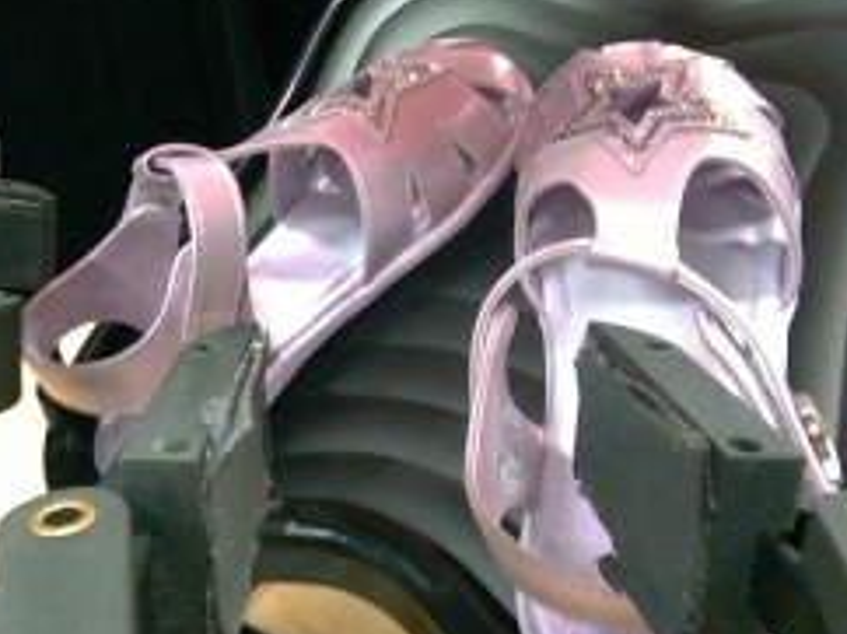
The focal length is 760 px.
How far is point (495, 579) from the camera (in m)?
0.18
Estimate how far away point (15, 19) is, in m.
1.12
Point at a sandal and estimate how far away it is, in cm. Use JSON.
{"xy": [390, 155], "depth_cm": 21.2}
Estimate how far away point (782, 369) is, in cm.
17.6
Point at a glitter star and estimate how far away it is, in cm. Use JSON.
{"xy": [645, 103], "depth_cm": 18.7}
